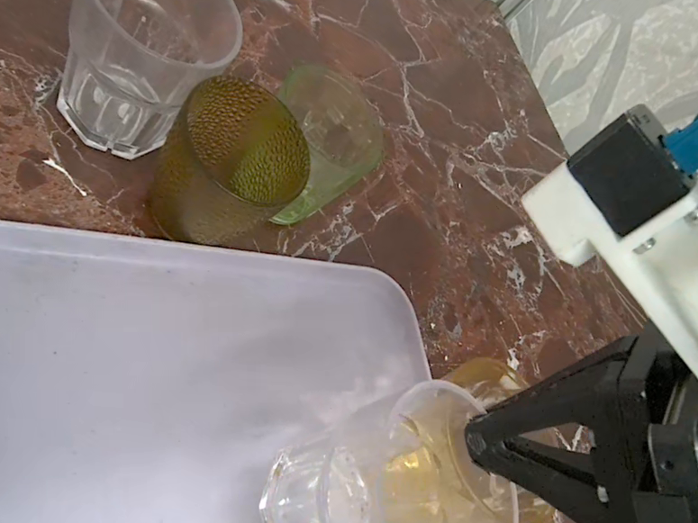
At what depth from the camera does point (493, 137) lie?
2.136ft

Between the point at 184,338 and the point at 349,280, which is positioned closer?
the point at 184,338

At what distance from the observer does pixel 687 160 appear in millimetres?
188

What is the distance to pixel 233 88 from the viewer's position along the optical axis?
330 mm

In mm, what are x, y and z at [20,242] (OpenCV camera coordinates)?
(-161, -9, 297)

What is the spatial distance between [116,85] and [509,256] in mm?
382

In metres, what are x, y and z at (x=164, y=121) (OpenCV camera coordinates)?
(-0.104, -0.074, 0.342)

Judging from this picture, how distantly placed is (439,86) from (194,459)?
45.1cm

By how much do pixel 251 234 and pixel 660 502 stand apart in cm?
27.9

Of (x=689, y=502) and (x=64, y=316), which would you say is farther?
(x=64, y=316)

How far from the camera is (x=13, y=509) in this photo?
252 mm

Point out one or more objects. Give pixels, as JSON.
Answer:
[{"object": "short green glass", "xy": [331, 139]}]

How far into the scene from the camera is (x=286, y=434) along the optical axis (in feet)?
1.130

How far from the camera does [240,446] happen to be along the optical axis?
0.324 m

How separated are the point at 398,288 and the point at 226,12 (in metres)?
0.205

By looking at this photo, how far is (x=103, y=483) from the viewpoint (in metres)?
0.277

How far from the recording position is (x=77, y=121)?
1.123 feet

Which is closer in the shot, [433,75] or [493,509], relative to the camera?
[493,509]
